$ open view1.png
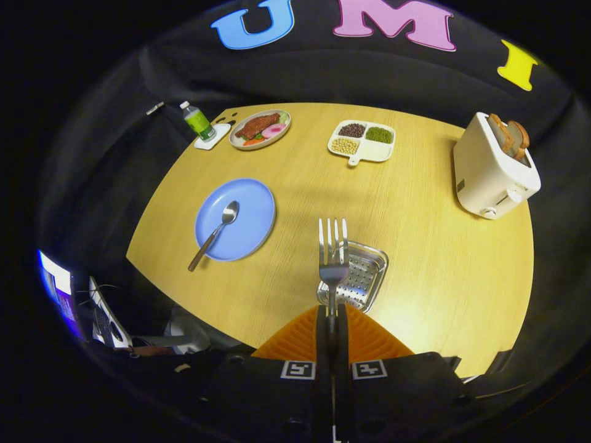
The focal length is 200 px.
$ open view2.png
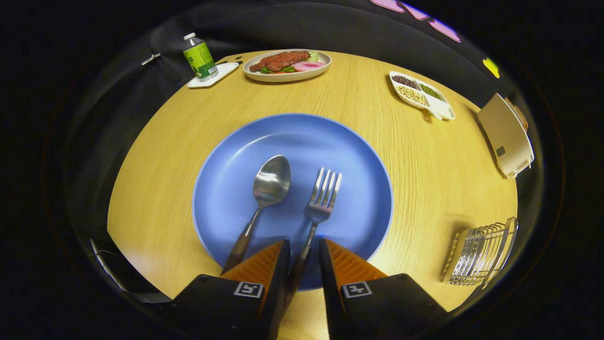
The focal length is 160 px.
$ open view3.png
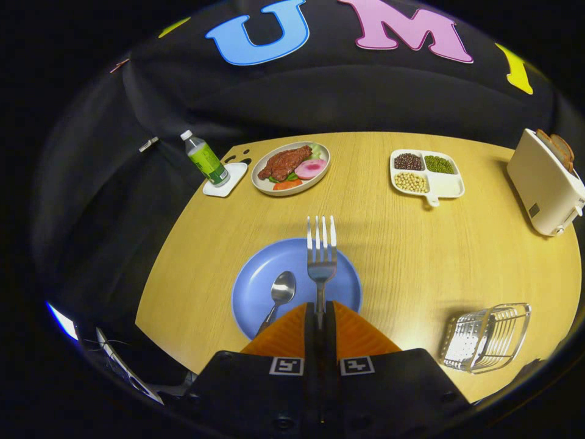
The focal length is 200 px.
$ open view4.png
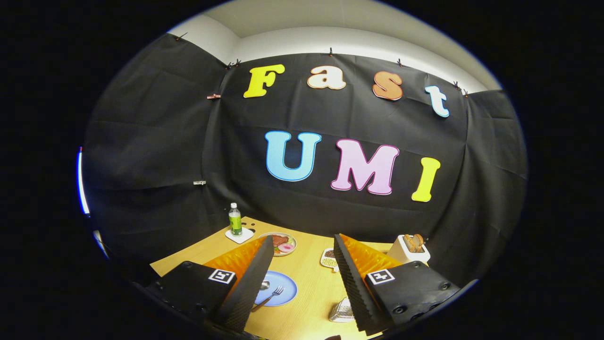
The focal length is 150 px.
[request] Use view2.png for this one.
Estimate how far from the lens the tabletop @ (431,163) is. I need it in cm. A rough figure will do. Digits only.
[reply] 18
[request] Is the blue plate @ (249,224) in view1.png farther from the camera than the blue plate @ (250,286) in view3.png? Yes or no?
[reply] Yes
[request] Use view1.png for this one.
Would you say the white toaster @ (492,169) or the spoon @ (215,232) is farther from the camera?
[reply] spoon
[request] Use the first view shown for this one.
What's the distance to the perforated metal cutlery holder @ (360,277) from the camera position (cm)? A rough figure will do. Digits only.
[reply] 30
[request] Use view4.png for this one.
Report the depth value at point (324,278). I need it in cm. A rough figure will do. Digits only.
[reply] 48
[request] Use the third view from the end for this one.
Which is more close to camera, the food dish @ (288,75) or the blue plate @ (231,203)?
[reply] blue plate
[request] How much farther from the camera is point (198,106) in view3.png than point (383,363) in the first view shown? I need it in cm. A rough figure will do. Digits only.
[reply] 55
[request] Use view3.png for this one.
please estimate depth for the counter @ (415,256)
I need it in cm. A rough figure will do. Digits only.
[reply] 25
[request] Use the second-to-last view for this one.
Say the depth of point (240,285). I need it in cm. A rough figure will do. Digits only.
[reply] 30
